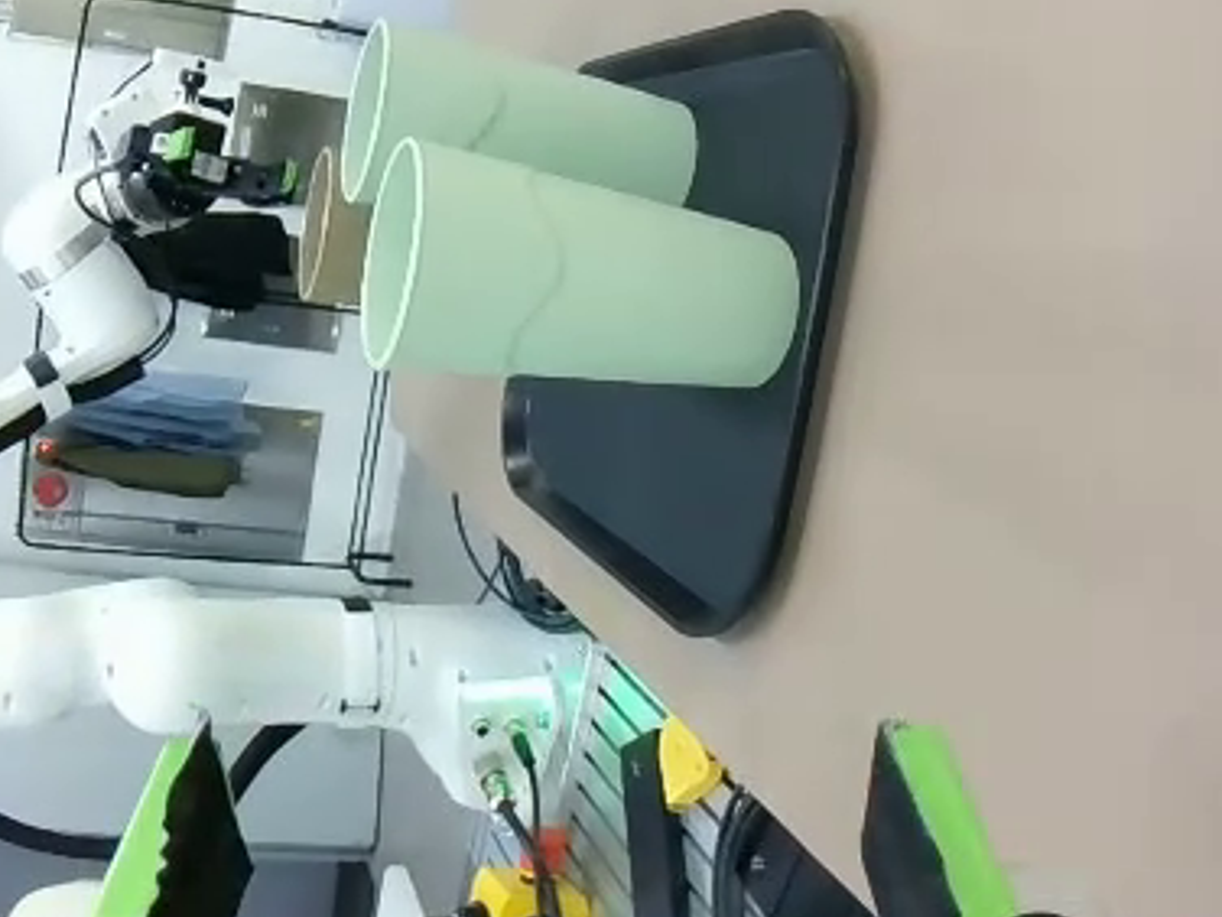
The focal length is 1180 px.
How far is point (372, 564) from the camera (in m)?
4.438
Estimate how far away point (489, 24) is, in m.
0.944
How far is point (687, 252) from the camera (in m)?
0.435
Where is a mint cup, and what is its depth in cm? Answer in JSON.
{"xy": [430, 89], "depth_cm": 49.2}
